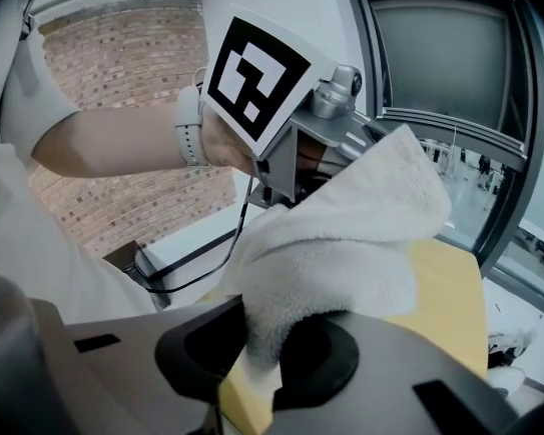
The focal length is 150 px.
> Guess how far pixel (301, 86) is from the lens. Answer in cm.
5.2 cm
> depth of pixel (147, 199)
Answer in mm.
978 mm
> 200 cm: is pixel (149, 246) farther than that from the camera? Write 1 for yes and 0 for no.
0
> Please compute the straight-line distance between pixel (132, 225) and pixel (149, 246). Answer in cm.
23.9 cm
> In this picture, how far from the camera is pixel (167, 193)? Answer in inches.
42.7 in
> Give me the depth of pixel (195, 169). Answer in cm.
120.4 cm
